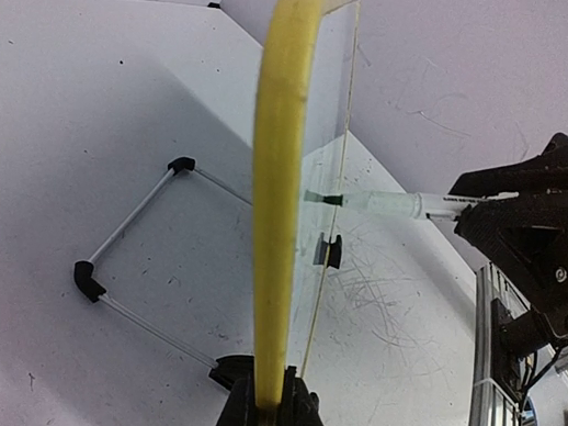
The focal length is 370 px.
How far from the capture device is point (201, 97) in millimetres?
407

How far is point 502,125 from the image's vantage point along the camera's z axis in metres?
0.547

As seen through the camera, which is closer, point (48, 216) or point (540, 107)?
point (48, 216)

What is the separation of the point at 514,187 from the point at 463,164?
1.685ft

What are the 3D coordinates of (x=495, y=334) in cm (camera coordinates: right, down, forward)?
(31.3, 18.1, 47.5)

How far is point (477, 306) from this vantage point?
54.7cm

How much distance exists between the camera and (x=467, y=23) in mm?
516

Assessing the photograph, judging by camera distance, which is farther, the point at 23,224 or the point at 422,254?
the point at 422,254

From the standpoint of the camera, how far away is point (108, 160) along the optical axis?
0.264 m

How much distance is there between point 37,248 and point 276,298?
0.628ft

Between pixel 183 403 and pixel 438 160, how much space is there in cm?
57.6

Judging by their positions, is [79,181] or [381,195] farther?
[79,181]

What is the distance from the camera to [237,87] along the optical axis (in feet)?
1.574

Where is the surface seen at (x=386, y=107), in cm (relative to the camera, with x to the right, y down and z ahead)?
(18.3, -18.7, 62.9)

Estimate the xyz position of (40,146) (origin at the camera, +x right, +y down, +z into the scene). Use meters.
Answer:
(-0.177, -0.047, 0.229)

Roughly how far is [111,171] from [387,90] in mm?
510

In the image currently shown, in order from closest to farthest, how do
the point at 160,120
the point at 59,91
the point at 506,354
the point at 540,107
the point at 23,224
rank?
the point at 23,224, the point at 59,91, the point at 160,120, the point at 506,354, the point at 540,107

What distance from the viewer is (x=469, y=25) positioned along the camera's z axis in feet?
1.692

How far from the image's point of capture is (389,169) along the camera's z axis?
2.175 ft

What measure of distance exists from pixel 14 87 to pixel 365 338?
37.8 centimetres

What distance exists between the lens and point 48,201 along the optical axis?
0.211 meters

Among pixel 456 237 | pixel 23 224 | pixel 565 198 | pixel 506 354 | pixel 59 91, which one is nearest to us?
pixel 565 198

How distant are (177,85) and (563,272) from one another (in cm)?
39.4
